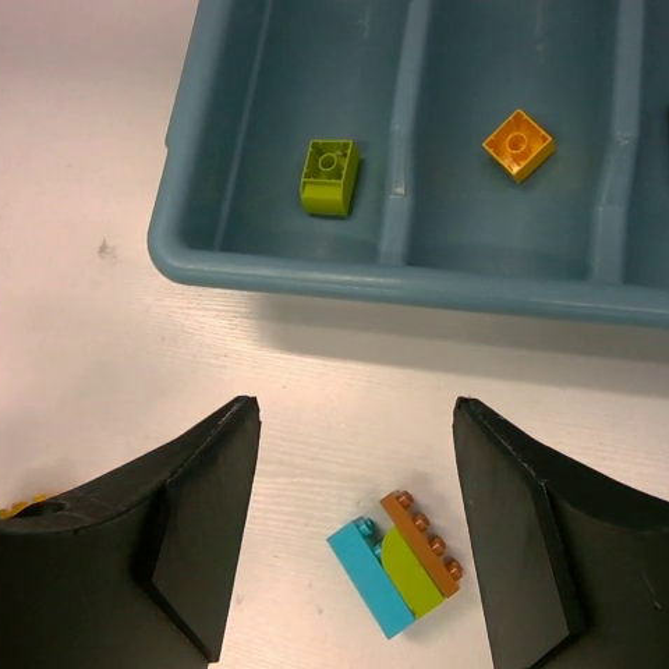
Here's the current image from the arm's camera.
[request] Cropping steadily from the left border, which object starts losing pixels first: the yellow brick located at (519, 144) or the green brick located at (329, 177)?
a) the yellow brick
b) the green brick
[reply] b
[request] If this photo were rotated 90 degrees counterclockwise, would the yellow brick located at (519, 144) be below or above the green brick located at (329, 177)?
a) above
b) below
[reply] a
